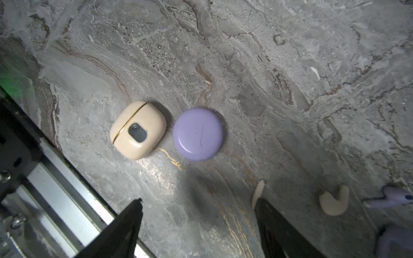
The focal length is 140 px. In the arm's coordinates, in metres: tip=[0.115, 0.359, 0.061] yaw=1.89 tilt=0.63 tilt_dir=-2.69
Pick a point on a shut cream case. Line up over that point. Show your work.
Shut cream case: pixel (138, 129)
Where the gripper would land: (202, 187)
Offset right in the picture ≈ -0.059 m
Offset up in the picture ≈ 0.053 m
Picture right, in the arm's axes = (cos(yaw), sin(yaw)) = (cos(1.89), sin(1.89)) = (-0.314, 0.949)
Picture up, in the arm's axes = (-sin(yaw), cos(yaw)) = (-0.949, -0.314)
Move = offset right × picture right + offset up × picture up = -0.059 × (-0.314, 0.949) + 0.053 × (-0.949, -0.314) = (-0.032, -0.073) m
Target = tip + move = (0.115, 0.359) + (-0.032, -0.073) = (0.083, 0.286) m
Length of the move = √((-0.032)² + (-0.073)²) = 0.080 m
Lined up to begin with (within 0.02 m)? 0.080 ≥ 0.02, so no
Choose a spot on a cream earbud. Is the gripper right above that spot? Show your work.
Cream earbud: pixel (334, 202)
Where the gripper would land: (202, 187)
Offset right in the picture ≈ 0.116 m
Offset up in the picture ≈ -0.007 m
Picture right, in the arm's axes = (cos(yaw), sin(yaw)) = (cos(1.89), sin(1.89)) = (-0.314, 0.949)
Picture up, in the arm's axes = (-sin(yaw), cos(yaw)) = (-0.949, -0.314)
Move = offset right × picture right + offset up × picture up = 0.116 × (-0.314, 0.949) + (-0.007) × (-0.949, -0.314) = (-0.030, 0.112) m
Target = tip + move = (0.115, 0.359) + (-0.030, 0.112) = (0.085, 0.471) m
Length of the move = √((-0.030)² + 0.112²) = 0.116 m
Lined up (within 0.02 m)? 0.116 ≥ 0.02, so no
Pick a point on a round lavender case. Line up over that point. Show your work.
Round lavender case: pixel (198, 133)
Where the gripper would land: (202, 187)
Offset right in the picture ≈ -0.002 m
Offset up in the picture ≈ 0.049 m
Picture right, in the arm's axes = (cos(yaw), sin(yaw)) = (cos(1.89), sin(1.89)) = (-0.314, 0.949)
Picture up, in the arm's axes = (-sin(yaw), cos(yaw)) = (-0.949, -0.314)
Move = offset right × picture right + offset up × picture up = -0.002 × (-0.314, 0.949) + 0.049 × (-0.949, -0.314) = (-0.046, -0.017) m
Target = tip + move = (0.115, 0.359) + (-0.046, -0.017) = (0.069, 0.342) m
Length of the move = √((-0.046)² + (-0.017)²) = 0.049 m
Lined up to begin with (within 0.02 m)? 0.049 ≥ 0.02, so no
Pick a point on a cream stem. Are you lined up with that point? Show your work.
Cream stem: pixel (258, 191)
Where the gripper would land: (202, 187)
Offset right in the picture ≈ 0.055 m
Offset up in the picture ≈ -0.002 m
Picture right, in the arm's axes = (cos(yaw), sin(yaw)) = (cos(1.89), sin(1.89)) = (-0.314, 0.949)
Picture up, in the arm's axes = (-sin(yaw), cos(yaw)) = (-0.949, -0.314)
Move = offset right × picture right + offset up × picture up = 0.055 × (-0.314, 0.949) + (-0.002) × (-0.949, -0.314) = (-0.015, 0.053) m
Target = tip + move = (0.115, 0.359) + (-0.015, 0.053) = (0.100, 0.412) m
Length of the move = √((-0.015)² + 0.053²) = 0.055 m
Lined up (within 0.02 m)? 0.055 ≥ 0.02, so no
